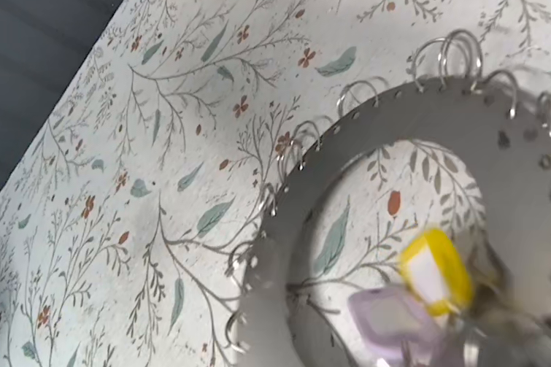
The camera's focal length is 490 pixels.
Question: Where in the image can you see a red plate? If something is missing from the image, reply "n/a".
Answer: n/a

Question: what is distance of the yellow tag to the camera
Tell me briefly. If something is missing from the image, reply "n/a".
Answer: That's 13.9 centimetres.

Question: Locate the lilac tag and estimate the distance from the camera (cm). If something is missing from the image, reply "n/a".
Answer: 390,319, 14.8 centimetres

